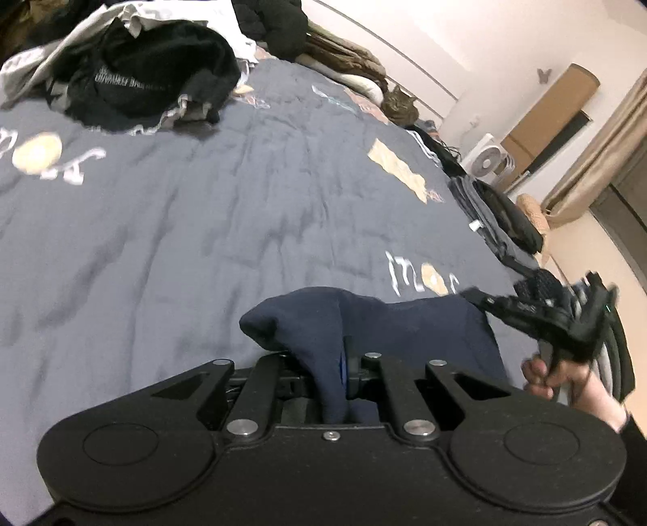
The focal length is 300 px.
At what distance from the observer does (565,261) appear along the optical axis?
134.3cm

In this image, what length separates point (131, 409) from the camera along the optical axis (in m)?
0.058

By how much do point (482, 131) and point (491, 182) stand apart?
380 millimetres

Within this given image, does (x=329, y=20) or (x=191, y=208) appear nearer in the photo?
(x=191, y=208)

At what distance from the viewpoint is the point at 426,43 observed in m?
1.239

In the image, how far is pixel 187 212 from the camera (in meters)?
0.245

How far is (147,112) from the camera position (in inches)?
10.52

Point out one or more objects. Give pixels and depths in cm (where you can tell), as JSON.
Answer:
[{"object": "grey bedspread", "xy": [202, 227], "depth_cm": 24.7}, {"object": "navy garment", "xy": [404, 328]}]

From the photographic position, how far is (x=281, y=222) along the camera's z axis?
0.314 m

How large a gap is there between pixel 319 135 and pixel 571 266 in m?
1.572

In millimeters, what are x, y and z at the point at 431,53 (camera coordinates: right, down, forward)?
(545, -1176, 1287)

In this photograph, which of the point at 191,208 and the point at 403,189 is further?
the point at 403,189

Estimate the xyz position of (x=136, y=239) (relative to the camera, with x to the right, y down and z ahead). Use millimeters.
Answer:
(-151, -22, 198)

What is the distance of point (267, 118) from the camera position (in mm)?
472

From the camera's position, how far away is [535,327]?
26.9 centimetres

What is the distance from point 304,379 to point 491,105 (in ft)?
7.050

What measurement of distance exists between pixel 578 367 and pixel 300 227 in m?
0.349

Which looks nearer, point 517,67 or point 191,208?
point 191,208
